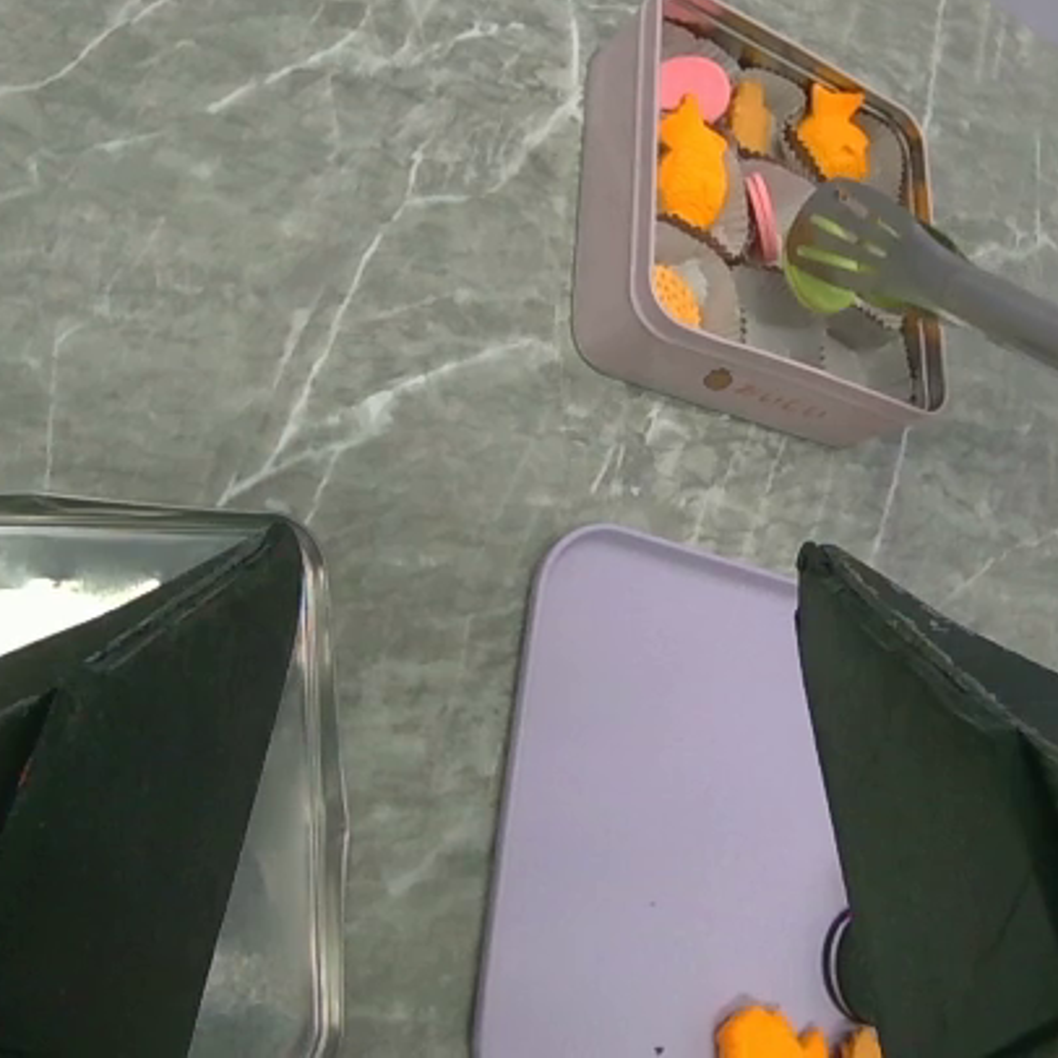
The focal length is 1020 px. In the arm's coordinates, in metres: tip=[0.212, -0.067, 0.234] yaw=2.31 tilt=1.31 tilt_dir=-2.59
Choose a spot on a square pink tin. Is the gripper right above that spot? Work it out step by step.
Square pink tin: at (829, 381)
Spot straight below the gripper: (180, 701)
Error right in the picture ≈ 0.244 m
Error up in the picture ≈ 0.152 m
Picture right, in the arm's axes = (cos(yaw), sin(yaw)) = (cos(2.31), sin(2.31)) = (-0.674, 0.739)
Picture up, in the arm's axes = (-sin(yaw), cos(yaw)) = (-0.739, -0.674)
Move = error right * picture right + error up * picture up = 0.244 * (-0.674, 0.739) + 0.152 * (-0.739, -0.674) = (-0.277, 0.078) m
Goal = tip + move = (0.212, -0.067) + (-0.277, 0.078) = (-0.065, 0.011) m
Distance to move = sqrt((-0.277)^2 + 0.078^2) = 0.288 m
Lined up (within 0.02 m)? 0.288 >= 0.02, so no
